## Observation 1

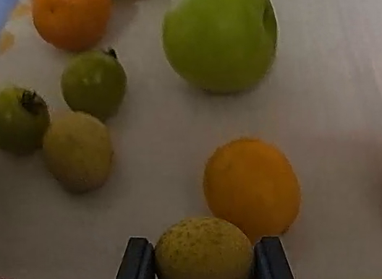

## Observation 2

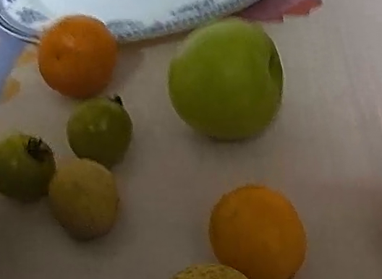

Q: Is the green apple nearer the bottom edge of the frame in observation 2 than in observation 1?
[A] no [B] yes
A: [B]
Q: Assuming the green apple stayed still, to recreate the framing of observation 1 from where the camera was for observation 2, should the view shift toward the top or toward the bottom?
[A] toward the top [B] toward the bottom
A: [B]
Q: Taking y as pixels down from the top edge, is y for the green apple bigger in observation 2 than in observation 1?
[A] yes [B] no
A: [A]
